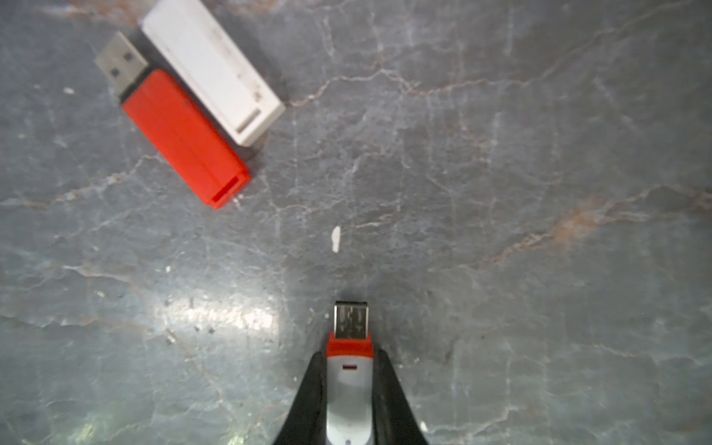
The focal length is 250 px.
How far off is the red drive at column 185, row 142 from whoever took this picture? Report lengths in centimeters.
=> Looks like 7.5 centimeters.
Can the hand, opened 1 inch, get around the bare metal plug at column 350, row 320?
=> Yes
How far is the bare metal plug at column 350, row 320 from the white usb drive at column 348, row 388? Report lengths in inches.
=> Straight line: 0.8 inches.
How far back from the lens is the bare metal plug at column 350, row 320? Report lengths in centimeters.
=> Approximately 9.0 centimeters.
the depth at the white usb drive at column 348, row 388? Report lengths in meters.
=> I'd estimate 0.086 meters.
